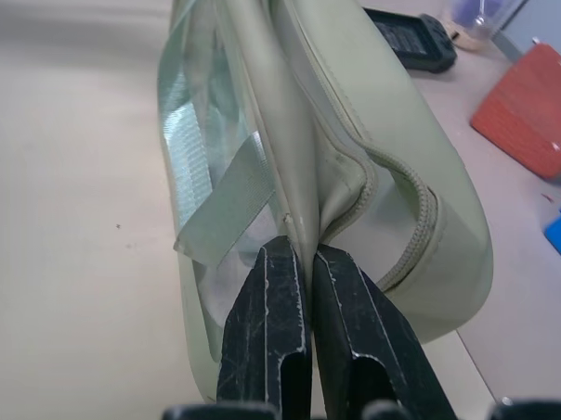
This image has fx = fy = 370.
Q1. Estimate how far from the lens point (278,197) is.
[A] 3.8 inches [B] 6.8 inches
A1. [A]

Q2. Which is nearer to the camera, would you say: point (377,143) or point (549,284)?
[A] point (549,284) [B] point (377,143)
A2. [B]

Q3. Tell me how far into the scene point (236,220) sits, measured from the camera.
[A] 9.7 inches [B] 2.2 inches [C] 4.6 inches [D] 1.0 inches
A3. [C]

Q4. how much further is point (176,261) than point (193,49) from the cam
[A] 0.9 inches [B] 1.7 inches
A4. [B]

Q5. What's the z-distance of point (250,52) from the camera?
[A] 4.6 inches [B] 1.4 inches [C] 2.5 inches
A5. [A]

